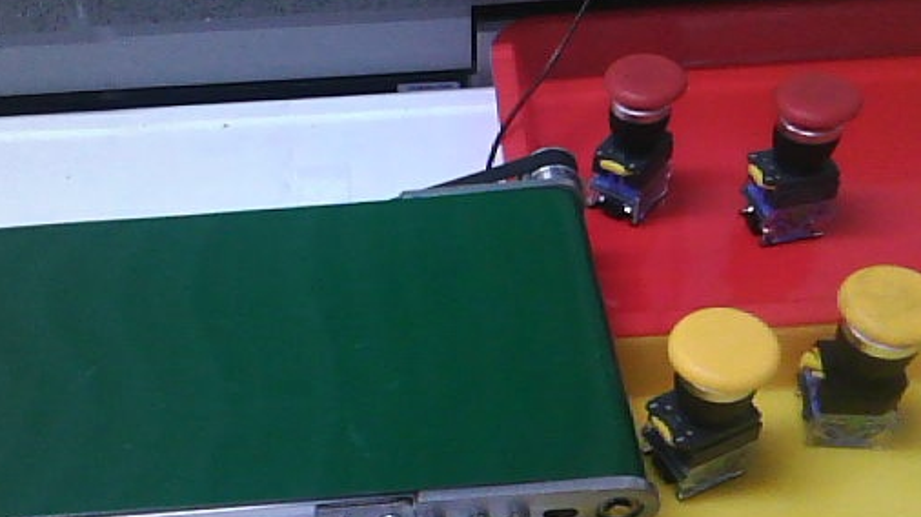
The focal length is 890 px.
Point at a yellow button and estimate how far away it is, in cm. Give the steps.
Location: (721, 346)
Edges: (687, 315), (758, 386)
Span in pixels = √((758 − 687)² + (386 − 315)²) = 100 px
Physical span ≈ 3.6 cm
Distance from the camera = focal length × physical span / span in pixels = 890 × 3.6 / 100 = 32.0 cm
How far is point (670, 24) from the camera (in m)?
0.526
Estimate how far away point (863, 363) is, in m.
0.336
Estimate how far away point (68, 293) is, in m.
0.363
